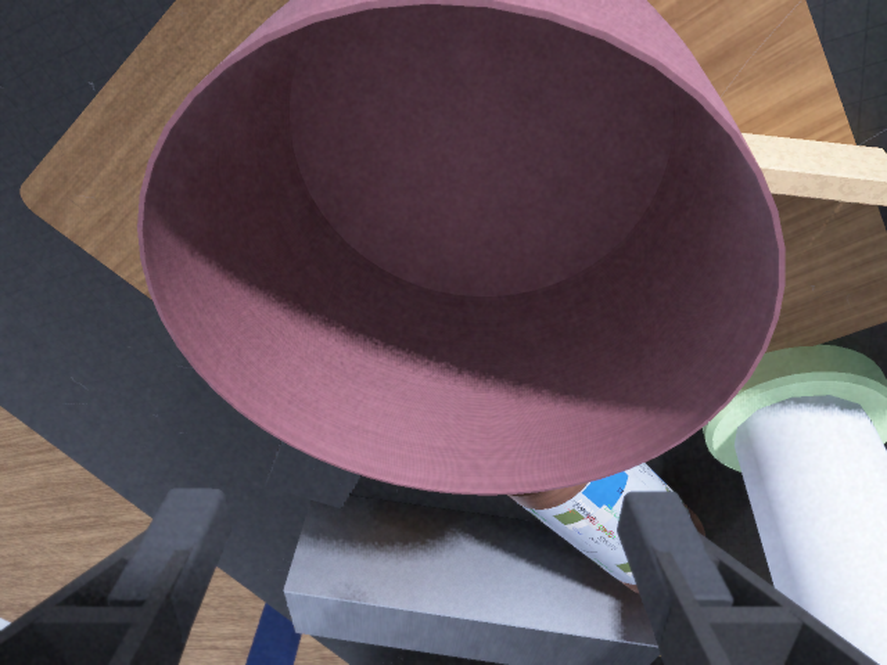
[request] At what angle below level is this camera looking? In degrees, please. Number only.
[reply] 45
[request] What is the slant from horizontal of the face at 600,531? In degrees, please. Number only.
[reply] 13
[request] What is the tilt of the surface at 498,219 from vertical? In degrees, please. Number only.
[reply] 90
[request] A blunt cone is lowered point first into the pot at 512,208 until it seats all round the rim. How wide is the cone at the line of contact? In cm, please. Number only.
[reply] 16
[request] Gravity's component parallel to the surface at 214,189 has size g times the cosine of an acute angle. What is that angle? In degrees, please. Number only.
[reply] 3
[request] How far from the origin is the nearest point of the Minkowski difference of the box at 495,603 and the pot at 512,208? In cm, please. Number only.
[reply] 20
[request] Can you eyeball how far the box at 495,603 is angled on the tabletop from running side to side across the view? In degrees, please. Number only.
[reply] 4
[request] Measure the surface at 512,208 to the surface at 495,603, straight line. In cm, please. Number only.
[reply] 27
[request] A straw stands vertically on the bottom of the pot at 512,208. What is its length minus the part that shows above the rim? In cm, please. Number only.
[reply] 10
